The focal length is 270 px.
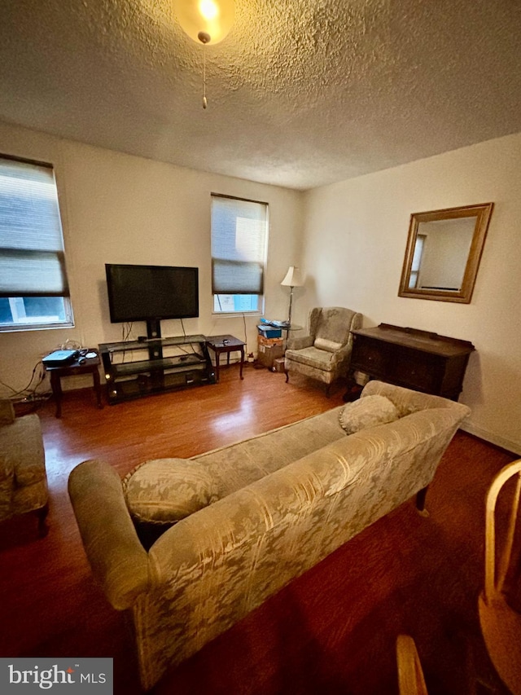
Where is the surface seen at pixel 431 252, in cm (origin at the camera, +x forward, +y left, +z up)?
(274, -173, 96)

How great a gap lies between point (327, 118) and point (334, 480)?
2.47 metres

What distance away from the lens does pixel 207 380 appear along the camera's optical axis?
352 centimetres

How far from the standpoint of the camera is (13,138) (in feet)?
7.97

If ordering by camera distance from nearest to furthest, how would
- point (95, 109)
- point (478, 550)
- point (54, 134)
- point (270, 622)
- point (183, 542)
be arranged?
point (183, 542) → point (270, 622) → point (478, 550) → point (95, 109) → point (54, 134)

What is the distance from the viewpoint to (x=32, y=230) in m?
2.67

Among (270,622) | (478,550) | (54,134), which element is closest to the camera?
(270,622)

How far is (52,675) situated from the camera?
3.19 ft

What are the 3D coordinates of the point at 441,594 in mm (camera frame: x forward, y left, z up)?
(1293, -865, -1178)

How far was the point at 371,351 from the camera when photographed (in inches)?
114

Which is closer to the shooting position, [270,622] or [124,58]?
[270,622]

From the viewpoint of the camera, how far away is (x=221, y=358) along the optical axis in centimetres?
412

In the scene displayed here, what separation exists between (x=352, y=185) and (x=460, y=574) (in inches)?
149

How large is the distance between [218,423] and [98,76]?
105 inches

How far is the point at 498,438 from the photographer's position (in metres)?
2.42

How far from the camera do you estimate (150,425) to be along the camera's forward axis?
2.55 m

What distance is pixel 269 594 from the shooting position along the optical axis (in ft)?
3.43

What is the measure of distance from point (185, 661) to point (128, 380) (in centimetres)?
274

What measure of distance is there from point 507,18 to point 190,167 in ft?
9.54

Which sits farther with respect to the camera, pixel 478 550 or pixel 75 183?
pixel 75 183

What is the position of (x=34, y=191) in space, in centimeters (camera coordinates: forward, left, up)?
(262, 218, 151)

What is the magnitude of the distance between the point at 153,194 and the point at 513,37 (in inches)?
122

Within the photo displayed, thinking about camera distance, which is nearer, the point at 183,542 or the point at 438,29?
the point at 183,542
